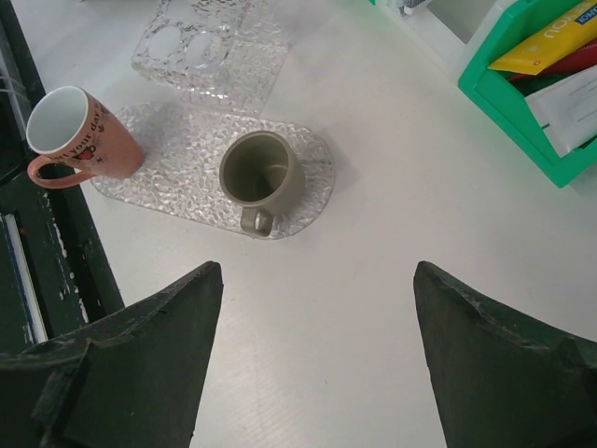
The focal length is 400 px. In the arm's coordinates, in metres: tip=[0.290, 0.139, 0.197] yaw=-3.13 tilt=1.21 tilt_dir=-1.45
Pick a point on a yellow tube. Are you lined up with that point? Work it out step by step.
Yellow tube: pixel (573, 32)
Where the gripper would land if it went straight down: (385, 313)
Offset right in the image ≈ 0.152 m
Offset up in the image ≈ 0.191 m
Image right, in the arm's axes = (cos(yaw), sin(yaw)) = (cos(-3.13), sin(-3.13)) = (-1.000, -0.012)
Image up, in the arm's axes = (-sin(yaw), cos(yaw)) = (0.012, -1.000)
Move = offset right × image right + offset up × image up = 0.152 × (-1.000, -0.012) + 0.191 × (0.012, -1.000) = (-0.150, -0.193) m
Target = tip + move = (0.290, 0.139) + (-0.150, -0.193) = (0.140, -0.054) m
Distance to move = √((-0.150)² + (-0.193)²) = 0.244 m
Lined up (within 0.02 m)? 0.244 ≥ 0.02, so no
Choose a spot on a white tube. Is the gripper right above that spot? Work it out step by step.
White tube: pixel (578, 106)
Where the gripper would land if it went straight down: (385, 313)
Offset right in the image ≈ 0.147 m
Offset up in the image ≈ 0.132 m
Image right, in the arm's axes = (cos(yaw), sin(yaw)) = (cos(-3.13), sin(-3.13)) = (-1.000, -0.012)
Image up, in the arm's axes = (-sin(yaw), cos(yaw)) = (0.012, -1.000)
Move = offset right × image right + offset up × image up = 0.147 × (-1.000, -0.012) + 0.132 × (0.012, -1.000) = (-0.145, -0.134) m
Target = tip + move = (0.290, 0.139) + (-0.145, -0.134) = (0.145, 0.005) m
Distance to move = √((-0.145)² + (-0.134)²) = 0.197 m
Lined up (within 0.02 m)? 0.197 ≥ 0.02, so no
